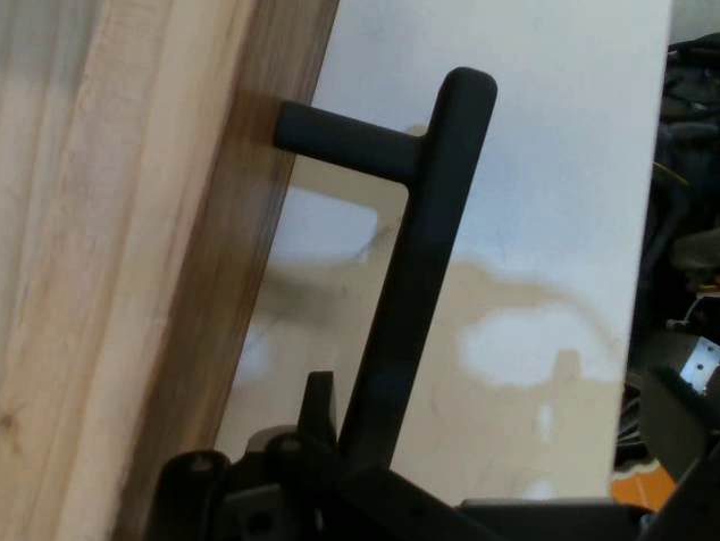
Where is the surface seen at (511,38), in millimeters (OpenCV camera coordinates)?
(56, -85, 254)

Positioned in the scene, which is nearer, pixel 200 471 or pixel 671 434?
pixel 200 471

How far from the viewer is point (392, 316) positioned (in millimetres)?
191

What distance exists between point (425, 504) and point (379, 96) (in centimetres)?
18.3

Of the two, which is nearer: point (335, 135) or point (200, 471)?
point (200, 471)

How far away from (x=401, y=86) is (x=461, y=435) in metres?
0.131

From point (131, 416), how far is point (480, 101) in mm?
122

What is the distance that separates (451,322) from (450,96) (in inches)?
3.72

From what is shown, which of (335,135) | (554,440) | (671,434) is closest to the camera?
(671,434)

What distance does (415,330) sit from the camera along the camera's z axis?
0.192 meters

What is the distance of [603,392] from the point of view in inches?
9.95

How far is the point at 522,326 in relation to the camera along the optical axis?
0.254 meters

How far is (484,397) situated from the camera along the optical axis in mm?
254

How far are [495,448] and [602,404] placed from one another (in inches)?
1.66

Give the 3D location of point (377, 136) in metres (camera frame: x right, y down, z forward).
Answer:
(0.005, -0.037, 0.189)

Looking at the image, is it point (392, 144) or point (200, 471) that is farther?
point (392, 144)

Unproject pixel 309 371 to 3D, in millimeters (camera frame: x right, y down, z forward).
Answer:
(-19, 37, 255)

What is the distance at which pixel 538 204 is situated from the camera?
254mm

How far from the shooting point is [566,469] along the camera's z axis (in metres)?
0.253

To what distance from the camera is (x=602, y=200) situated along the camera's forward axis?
253mm

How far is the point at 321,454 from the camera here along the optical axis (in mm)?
123

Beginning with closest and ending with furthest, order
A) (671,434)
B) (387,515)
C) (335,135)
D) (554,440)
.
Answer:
1. (387,515)
2. (671,434)
3. (335,135)
4. (554,440)

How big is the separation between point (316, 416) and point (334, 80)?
0.147 metres
